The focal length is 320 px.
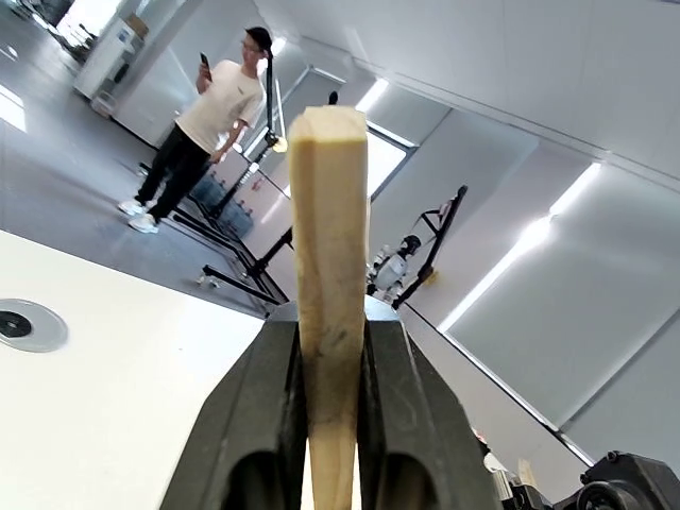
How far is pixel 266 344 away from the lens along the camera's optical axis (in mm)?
70

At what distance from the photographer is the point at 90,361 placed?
27.6 cm

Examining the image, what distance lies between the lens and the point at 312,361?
0.070 m

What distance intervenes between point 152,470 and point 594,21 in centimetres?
260.1

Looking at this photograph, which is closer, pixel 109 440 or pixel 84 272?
pixel 109 440

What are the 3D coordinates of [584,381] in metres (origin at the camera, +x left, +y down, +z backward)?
(-1.658, 0.700, -2.185)

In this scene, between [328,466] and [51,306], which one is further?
[51,306]

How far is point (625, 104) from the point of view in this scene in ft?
6.339

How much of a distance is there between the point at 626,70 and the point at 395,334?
2.610 m

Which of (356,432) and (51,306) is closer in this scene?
(356,432)

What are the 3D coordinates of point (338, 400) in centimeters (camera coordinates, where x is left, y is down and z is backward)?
(0.0, 2.8, -7.3)

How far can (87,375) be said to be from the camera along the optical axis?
0.868 feet

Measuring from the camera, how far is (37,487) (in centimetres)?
18.0

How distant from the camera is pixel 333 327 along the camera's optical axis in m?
0.066

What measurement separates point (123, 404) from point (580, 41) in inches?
104.96

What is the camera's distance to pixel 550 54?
205.1cm

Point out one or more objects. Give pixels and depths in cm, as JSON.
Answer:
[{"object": "leg", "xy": [328, 213], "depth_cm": 5.9}]
